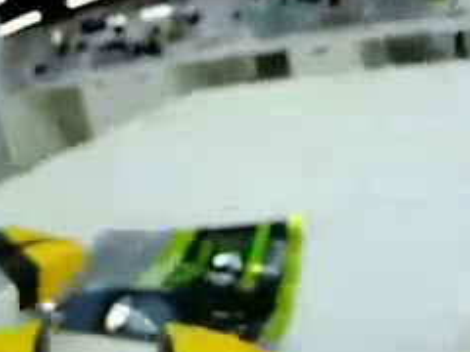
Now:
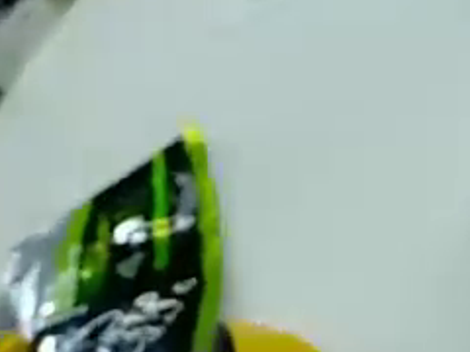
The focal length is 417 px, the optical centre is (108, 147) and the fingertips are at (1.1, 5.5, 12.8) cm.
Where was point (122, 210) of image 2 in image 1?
[225, 245]
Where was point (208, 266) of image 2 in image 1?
[281, 304]
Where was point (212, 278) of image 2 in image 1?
[281, 312]
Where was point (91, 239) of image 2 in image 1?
[193, 255]
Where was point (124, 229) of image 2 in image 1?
[223, 258]
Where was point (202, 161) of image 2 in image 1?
[297, 239]
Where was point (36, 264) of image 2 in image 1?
[130, 248]
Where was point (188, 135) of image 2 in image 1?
[292, 220]
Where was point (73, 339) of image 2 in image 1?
[149, 307]
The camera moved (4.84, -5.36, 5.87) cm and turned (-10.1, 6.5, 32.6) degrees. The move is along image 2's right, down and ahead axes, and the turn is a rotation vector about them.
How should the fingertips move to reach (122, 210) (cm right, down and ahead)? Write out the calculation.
Match in image 1: (225, 245)
Lens distortion: small
Without the rotation = (225, 245) rotated by (10.1, -6.5, -32.6) degrees = (189, 110)
Disparity in y = 110 - 210 = -100 px
Pixels from centre = 110 - 147 = -37 px
Depth = (focal length * move down - pixels from centre * move ahead) / disparity = (417 * (-5.36) - (-37) * 5.87) / (-100) = (-2235.12 - (-217.19)) / (-100) = -2017.93 / (-100) = 20.2 cm
Right of the camera = (x - centre x) * depth / focal length = (122 - 108) * 20.2 / 417 = 0.7 cm
Down from the camera = (y - centre y) * depth / focal length = (210 - 147) * 20.2 / 417 = 3.1 cm
From the fingertips = (right, down, depth) - fingertips = (0.7, 3.1, 20.2) - (1.1, 5.5, 12.8) = (-0.4, -2.4, 7.4) cm
Between the fingers? no
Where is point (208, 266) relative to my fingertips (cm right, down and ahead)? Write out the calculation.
Match in image 1: (281, 304)
Lens distortion: noticeable, but triangulation still works here
Without the rotation = (281, 304) rotated by (10.1, -6.5, -32.6) degrees = (259, 128)
Disparity in y = 128 - 266 = -138 px
Pixels from centre = 128 - 147 = -19 px
Depth = (focal length * move down - pixels from centre * move ahead) / disparity = (417 * (-5.36) - (-19) * 5.87) / (-138) = (-2235.12 - (-111.53)) / (-138) = -2123.59 / (-138) = 15.4 cm
Right of the camera ~ 3.9 cm
Down from the camera ~ 4.6 cm
From the fingertips = (right, down, depth) - fingertips = (3.9, 4.6, 15.4) - (1.1, 5.5, 12.8) = (2.8, -0.9, 2.6) cm
Between the fingers? no
